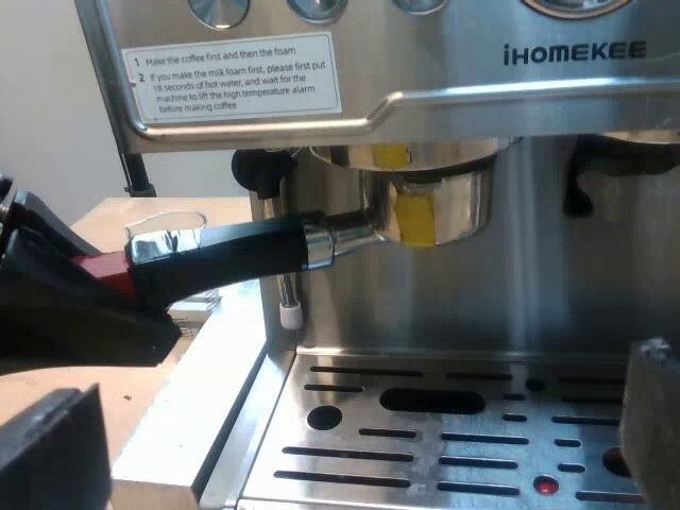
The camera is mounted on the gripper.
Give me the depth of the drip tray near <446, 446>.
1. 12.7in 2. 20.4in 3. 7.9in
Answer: 1
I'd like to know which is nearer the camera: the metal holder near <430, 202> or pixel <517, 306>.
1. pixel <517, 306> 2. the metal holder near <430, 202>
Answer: 2
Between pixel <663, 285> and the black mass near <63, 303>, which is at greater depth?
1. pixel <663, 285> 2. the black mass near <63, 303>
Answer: 1
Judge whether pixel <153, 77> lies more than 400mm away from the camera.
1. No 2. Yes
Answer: 1
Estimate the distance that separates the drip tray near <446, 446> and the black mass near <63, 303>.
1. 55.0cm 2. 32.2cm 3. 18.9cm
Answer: 3
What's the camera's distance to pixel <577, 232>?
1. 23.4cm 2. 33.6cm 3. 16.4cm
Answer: 2
